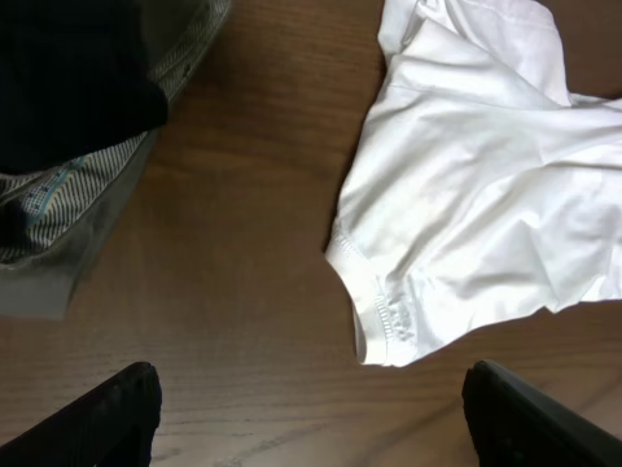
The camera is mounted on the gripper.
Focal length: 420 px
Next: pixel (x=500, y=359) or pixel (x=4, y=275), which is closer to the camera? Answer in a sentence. Looking at pixel (x=500, y=359) and pixel (x=4, y=275), the camera sits closer to pixel (x=4, y=275).
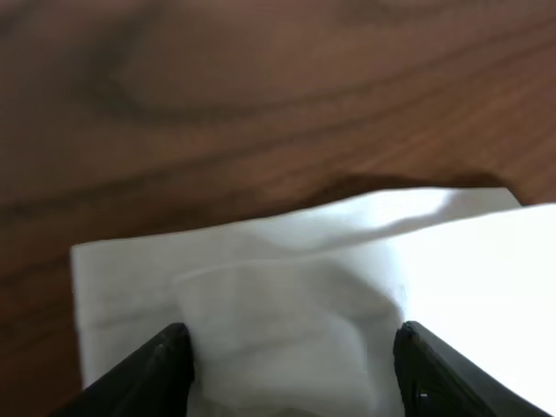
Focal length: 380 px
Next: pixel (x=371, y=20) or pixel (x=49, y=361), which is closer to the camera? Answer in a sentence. Looking at pixel (x=371, y=20) and pixel (x=49, y=361), the camera sits closer to pixel (x=49, y=361).
